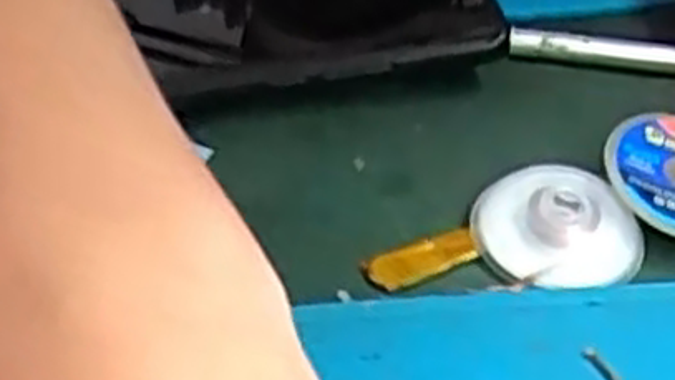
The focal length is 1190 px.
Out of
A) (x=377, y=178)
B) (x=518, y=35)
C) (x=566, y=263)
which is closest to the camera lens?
(x=566, y=263)

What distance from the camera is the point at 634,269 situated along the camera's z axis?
30.9 centimetres

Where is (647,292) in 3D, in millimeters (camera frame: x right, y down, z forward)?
(79, 26, 300)

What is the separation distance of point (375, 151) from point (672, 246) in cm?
8.8

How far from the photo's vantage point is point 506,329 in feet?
0.95

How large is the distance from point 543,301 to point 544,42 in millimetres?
113

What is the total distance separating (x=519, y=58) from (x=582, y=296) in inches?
4.38

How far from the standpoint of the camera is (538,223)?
0.31m

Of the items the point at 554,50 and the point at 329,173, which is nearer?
the point at 329,173

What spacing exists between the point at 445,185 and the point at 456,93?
0.156 feet

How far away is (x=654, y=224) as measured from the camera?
1.033 ft

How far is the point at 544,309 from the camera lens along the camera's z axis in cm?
29.7

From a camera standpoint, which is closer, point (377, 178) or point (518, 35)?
point (377, 178)

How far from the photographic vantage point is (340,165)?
13.53 inches

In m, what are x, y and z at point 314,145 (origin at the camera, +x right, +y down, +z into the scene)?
(-0.007, -0.013, 0.351)

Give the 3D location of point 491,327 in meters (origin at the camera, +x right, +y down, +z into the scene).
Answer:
(0.038, 0.034, 0.290)

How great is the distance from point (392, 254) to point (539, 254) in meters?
0.04

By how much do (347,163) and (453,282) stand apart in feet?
0.18

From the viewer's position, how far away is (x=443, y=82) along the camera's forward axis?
367mm

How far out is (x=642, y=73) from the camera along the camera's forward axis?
0.38m

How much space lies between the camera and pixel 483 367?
10.93 inches

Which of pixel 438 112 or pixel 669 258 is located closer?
pixel 669 258

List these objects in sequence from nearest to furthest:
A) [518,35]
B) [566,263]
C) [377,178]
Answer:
[566,263] < [377,178] < [518,35]
